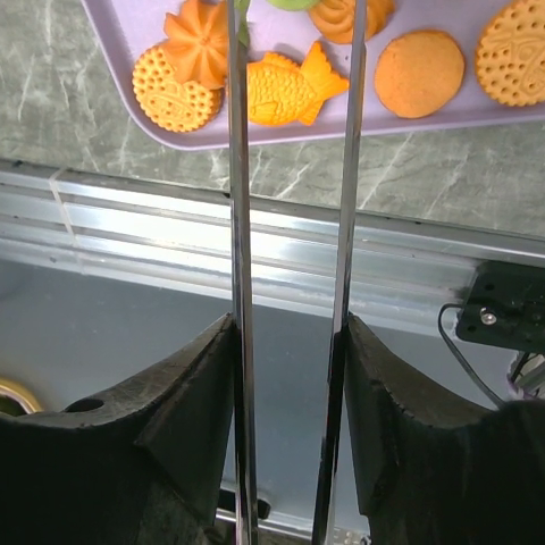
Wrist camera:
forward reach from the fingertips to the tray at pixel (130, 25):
0.171 m
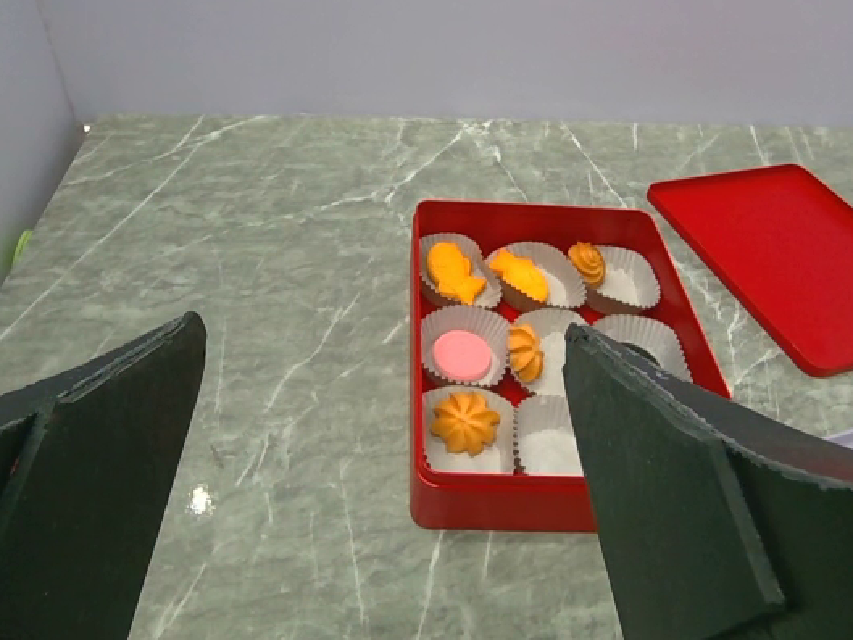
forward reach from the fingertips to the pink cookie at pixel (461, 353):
0.167 m
